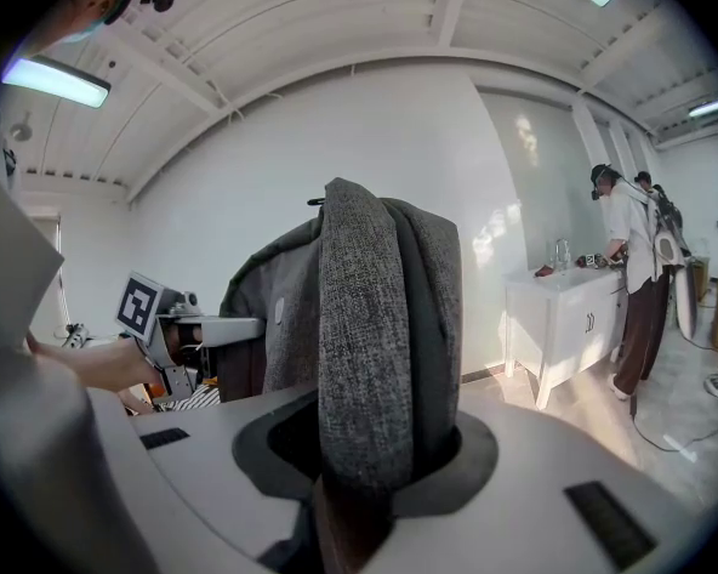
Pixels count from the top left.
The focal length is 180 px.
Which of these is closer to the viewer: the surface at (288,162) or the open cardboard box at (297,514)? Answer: can't see any open cardboard box
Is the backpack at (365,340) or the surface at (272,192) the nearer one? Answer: the backpack at (365,340)
